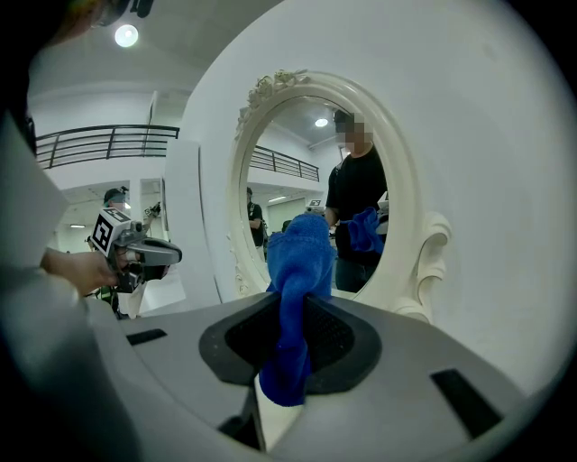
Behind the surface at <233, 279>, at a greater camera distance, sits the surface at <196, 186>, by 18.3 cm.
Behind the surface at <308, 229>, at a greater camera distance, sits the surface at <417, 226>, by 3.2 cm.
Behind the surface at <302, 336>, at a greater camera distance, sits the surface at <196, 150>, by 78.6 cm.
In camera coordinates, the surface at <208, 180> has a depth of 77.6 cm.
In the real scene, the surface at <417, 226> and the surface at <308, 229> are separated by 15.8 cm, point to point.
